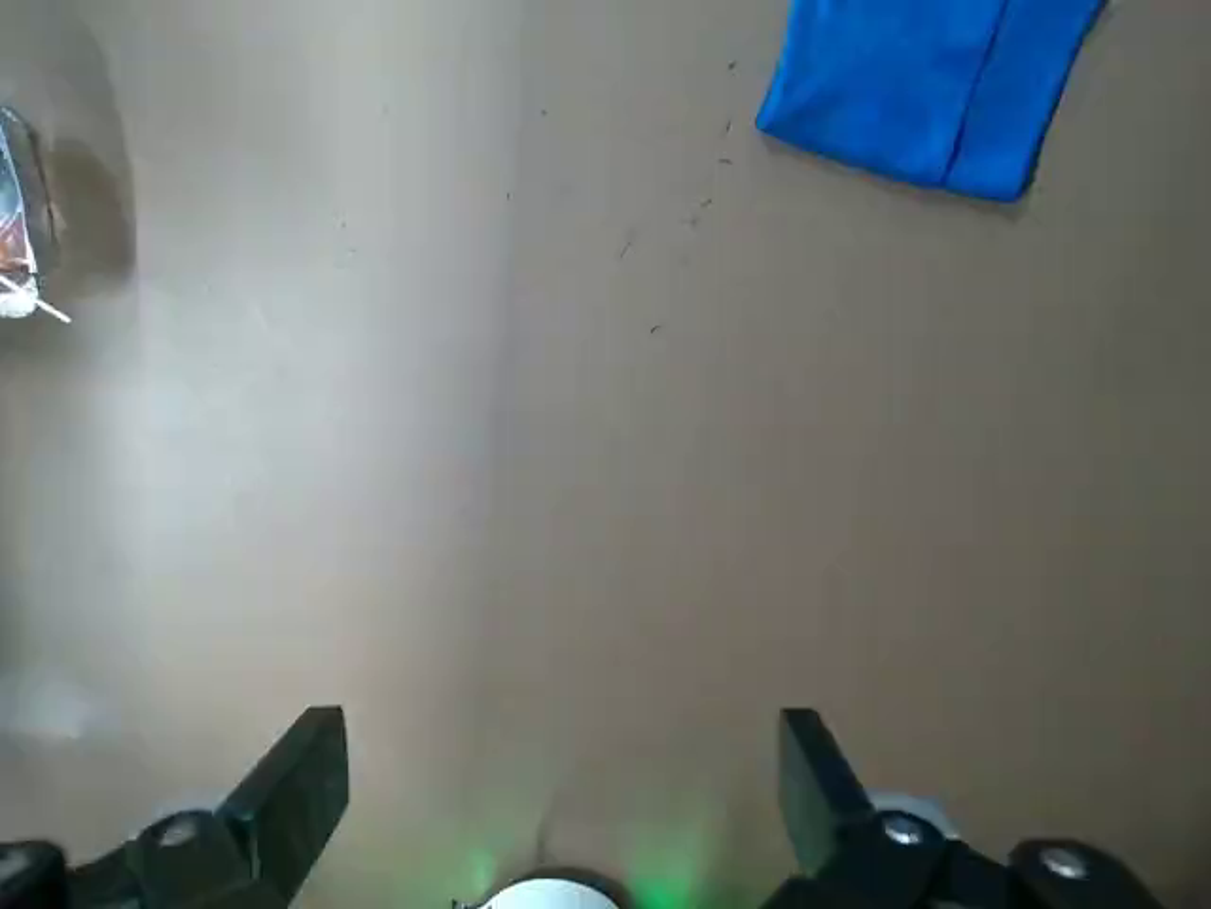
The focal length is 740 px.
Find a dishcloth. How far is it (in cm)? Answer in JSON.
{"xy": [931, 86], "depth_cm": 44.0}
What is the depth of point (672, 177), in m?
0.473
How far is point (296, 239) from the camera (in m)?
0.500
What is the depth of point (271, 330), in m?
0.521
